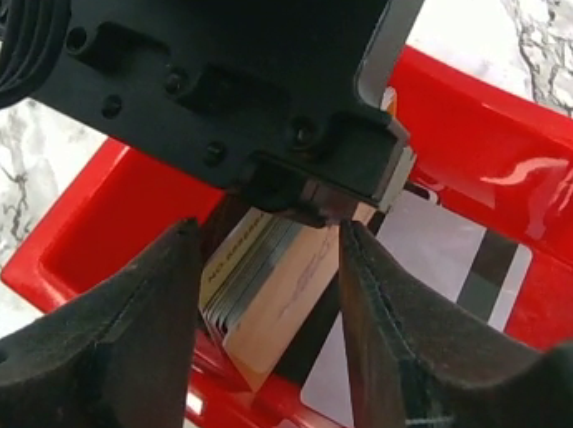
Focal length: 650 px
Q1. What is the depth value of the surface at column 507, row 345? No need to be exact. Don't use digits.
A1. Eight centimetres.

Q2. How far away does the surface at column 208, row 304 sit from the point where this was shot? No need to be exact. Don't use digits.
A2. Sixteen centimetres.

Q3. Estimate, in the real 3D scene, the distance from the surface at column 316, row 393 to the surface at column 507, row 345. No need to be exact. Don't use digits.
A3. Sixteen centimetres.

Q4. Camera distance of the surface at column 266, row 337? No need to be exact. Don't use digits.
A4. Eighteen centimetres.

